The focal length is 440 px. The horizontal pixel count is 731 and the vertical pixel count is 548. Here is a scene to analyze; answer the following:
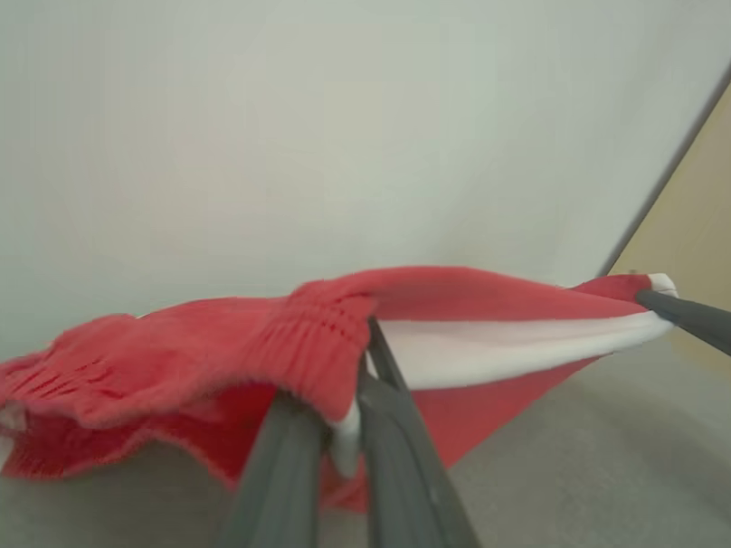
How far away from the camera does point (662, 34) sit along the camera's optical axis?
81.9cm

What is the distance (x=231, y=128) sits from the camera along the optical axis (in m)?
0.362

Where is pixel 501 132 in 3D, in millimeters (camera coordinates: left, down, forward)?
(-184, -193, 630)

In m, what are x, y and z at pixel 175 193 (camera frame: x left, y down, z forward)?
(0.157, -0.066, 0.352)

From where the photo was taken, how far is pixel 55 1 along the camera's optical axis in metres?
0.249

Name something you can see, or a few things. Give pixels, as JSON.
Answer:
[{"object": "garment", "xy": [170, 364]}]

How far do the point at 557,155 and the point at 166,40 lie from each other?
2.127 feet

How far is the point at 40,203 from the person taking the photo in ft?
0.937

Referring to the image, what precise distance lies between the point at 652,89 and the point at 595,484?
0.867 m

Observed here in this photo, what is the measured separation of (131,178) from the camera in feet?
1.058

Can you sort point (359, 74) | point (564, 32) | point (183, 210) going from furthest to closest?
point (564, 32)
point (359, 74)
point (183, 210)

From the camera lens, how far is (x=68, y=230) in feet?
1.003

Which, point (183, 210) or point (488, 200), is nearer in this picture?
point (183, 210)

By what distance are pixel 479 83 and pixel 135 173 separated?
413 mm

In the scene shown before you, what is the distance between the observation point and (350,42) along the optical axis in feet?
1.331

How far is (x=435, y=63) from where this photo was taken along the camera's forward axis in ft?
1.609

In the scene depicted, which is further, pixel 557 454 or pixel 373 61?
pixel 373 61

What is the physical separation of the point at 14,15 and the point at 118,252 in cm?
16.7
